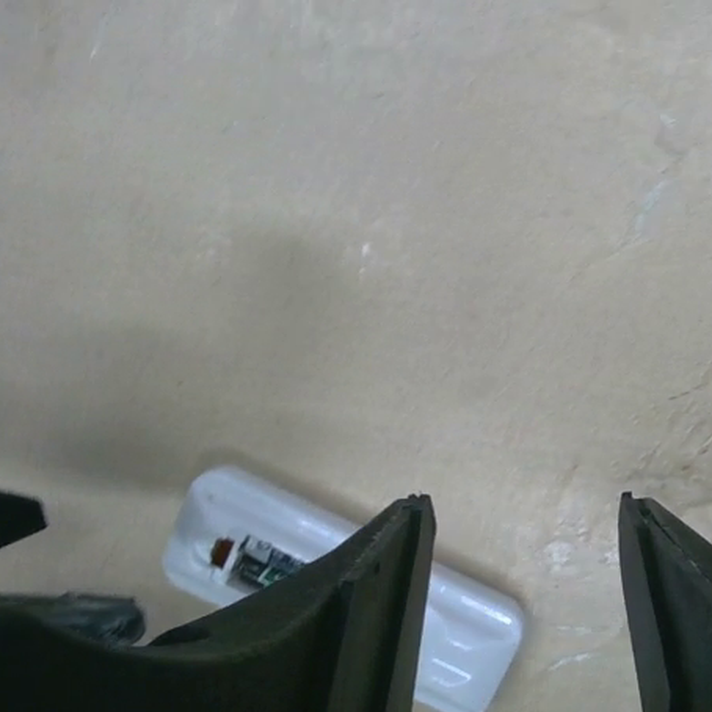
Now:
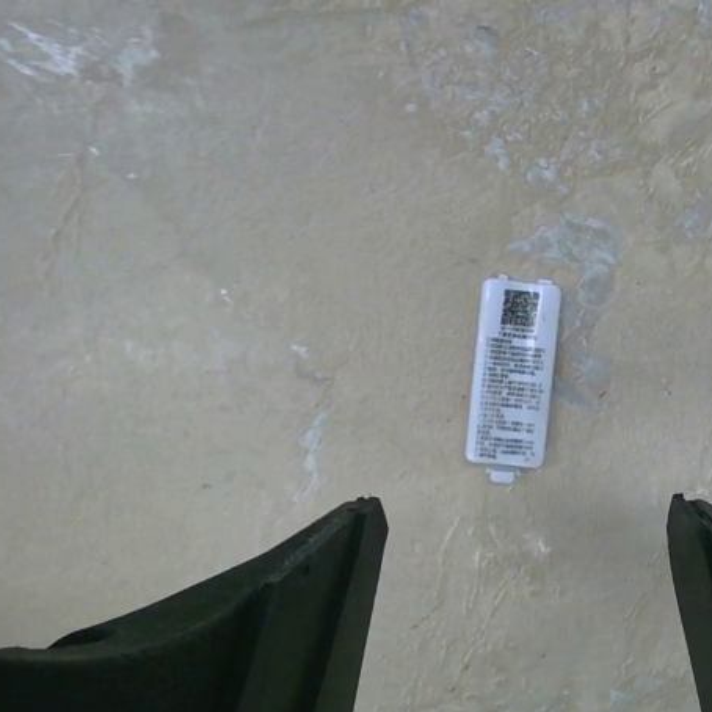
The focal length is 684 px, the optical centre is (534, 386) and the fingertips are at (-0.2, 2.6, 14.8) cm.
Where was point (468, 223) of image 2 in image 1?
out of view
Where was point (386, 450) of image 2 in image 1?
[708, 230]
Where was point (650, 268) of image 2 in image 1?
out of view
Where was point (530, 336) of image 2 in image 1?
out of view
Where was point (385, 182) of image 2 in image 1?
out of view
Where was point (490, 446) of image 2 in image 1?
out of view
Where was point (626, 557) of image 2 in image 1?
out of view
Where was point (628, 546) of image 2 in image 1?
out of view
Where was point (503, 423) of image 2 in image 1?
out of view
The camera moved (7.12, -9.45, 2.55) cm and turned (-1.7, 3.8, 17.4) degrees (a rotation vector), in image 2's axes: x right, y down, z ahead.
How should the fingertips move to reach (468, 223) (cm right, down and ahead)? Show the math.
Same point in image 1: out of view, so can't triangulate
Estimated depth ≈ 20.3 cm
Right of the camera = (x - centre x) · depth / focal length = (468 - 534) · 20.3 / 684 = -2.0 cm
Down from the camera = (y - centre y) · depth / focal length = (223 - 386) · 20.3 / 684 = -4.8 cm
Offset = (right, down, depth) - fingertips = (-2.0, -4.8, 20.3) - (-0.2, 2.6, 14.8) = (-1.8, -7.4, 5.5) cm
Would closing now pinch that exact spot? no
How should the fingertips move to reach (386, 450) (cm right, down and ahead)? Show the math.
Same point in image 1: (708, 230)
Lens distortion: small
Without the rotation = (708, 230) rotated by (1.7, -3.8, -17.4) degrees = (605, 173)
Shift in y = 173 - 450 = -277 px
Pixels from centre = 173 - 386 = -213 px
Depth = (focal length · move down - pixels from centre · move ahead) / shift = (684 · (-9.45) - (-213) · 2.55) / (-277) = (-6463.8 - (-543.15)) / (-277) = -5920.65 / (-277) = 21.4 cm
Right of the camera = (x - centre x) · depth / focal length = (386 - 534) · 21.4 / 684 = -4.6 cm
Down from the camera = (y - centre y) · depth / focal length = (450 - 386) · 21.4 / 684 = 2.0 cm
Offset = (right, down, depth) - fingertips = (-4.6, 2.0, 21.4) - (-0.2, 2.6, 14.8) = (-4.4, -0.6, 6.6) cm
Would closing now pinch that exact spot? no
